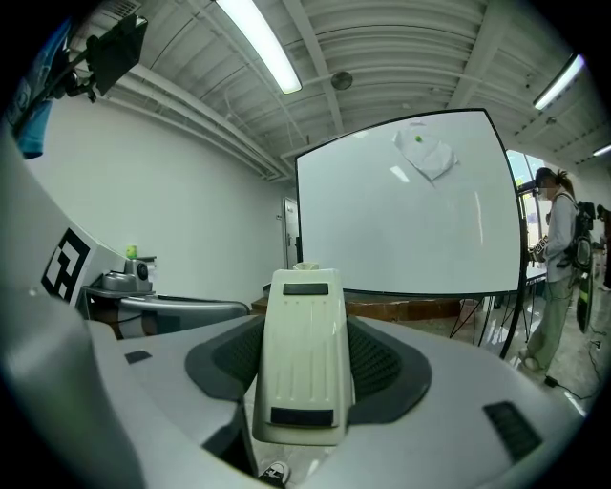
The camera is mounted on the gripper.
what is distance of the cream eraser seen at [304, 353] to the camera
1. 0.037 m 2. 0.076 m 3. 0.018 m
2
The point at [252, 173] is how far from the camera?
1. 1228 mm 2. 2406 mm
2
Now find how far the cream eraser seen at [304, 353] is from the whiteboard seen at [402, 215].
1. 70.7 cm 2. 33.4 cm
1
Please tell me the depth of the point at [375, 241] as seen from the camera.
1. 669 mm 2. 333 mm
1
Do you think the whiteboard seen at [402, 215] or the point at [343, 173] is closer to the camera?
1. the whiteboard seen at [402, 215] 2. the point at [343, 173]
1
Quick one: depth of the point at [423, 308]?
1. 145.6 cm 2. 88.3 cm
1
